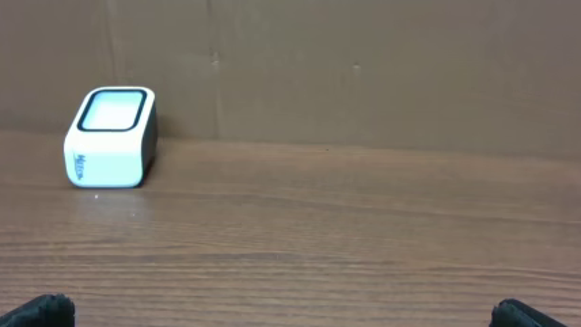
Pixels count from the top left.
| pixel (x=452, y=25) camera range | 0.538m. |
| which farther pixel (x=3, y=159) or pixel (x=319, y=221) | Pixel (x=3, y=159). |
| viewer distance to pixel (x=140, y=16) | 0.587m. |
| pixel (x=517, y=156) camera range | 0.591m. |
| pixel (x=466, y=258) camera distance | 0.401m. |
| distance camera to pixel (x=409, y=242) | 0.421m. |
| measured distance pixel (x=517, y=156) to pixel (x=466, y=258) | 0.257m. |
